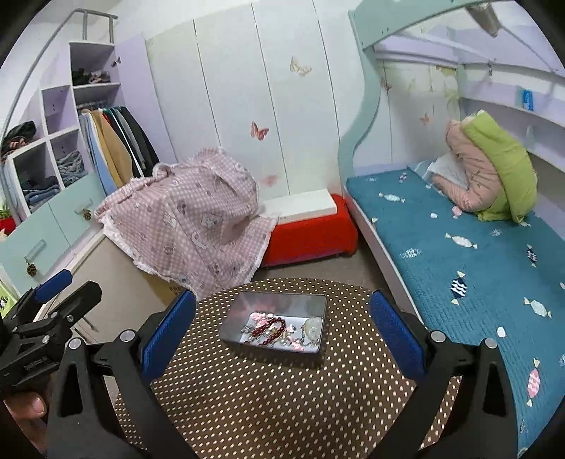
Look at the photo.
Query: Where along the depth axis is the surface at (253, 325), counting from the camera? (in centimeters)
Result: 34.9 centimeters.
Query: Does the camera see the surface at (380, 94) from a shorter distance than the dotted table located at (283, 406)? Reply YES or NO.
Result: NO.
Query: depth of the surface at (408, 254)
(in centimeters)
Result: 76.7 centimeters.
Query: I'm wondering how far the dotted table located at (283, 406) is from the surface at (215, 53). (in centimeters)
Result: 163.4 centimeters.
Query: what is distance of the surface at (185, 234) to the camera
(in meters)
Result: 0.814 meters.
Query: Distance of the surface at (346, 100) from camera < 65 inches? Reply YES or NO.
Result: YES.
